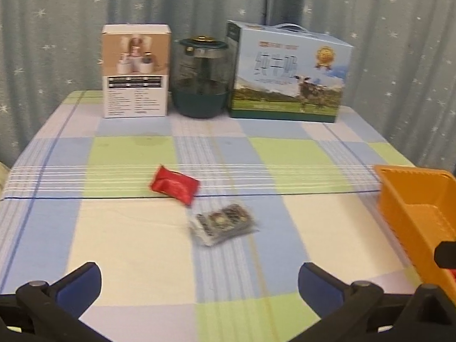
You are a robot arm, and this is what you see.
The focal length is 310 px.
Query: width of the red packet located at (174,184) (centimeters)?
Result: 3.7 cm
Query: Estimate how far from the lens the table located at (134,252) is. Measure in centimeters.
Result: 35.8 cm
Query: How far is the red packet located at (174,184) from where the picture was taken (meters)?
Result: 0.428 m
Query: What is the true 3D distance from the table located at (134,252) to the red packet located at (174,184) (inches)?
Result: 4.5 in
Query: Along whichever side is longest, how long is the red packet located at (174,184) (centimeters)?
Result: 6.5 cm
